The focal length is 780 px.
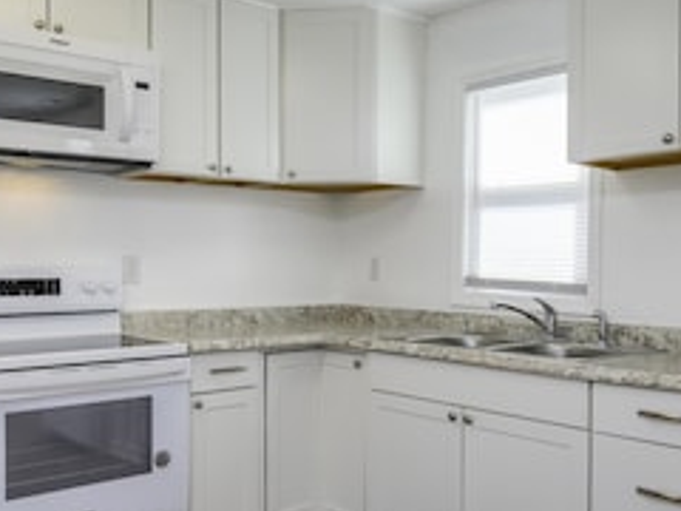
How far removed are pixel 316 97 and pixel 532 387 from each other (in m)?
1.69

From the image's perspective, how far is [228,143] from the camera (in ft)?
10.9

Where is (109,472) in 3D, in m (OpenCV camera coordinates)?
(-0.79, 0.74, 2.62)

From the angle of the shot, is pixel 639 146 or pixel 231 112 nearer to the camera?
pixel 639 146

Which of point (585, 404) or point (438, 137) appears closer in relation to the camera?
point (585, 404)

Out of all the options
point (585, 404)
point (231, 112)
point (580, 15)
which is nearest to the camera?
point (585, 404)

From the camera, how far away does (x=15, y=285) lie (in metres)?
2.91

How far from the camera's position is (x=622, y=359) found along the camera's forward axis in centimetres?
258

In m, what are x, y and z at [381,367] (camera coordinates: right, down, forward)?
(0.16, 0.43, 2.97)

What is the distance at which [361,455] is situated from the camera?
3059 mm

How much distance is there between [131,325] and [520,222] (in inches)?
66.6

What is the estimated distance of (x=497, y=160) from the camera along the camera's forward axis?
135 inches

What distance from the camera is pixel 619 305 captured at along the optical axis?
287 cm

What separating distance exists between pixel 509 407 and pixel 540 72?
1.48 m

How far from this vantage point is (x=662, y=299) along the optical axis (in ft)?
9.02

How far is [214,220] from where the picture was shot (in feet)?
11.7

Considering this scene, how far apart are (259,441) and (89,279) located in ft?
3.09

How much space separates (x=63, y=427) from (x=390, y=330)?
161 centimetres

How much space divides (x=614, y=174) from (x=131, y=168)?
183cm

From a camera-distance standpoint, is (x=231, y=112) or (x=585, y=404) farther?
(x=231, y=112)

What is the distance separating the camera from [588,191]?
302 centimetres

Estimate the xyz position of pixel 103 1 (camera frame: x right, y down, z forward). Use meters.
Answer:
(-0.90, -0.95, 2.95)

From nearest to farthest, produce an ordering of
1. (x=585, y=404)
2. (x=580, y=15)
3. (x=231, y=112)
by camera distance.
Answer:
(x=585, y=404), (x=580, y=15), (x=231, y=112)
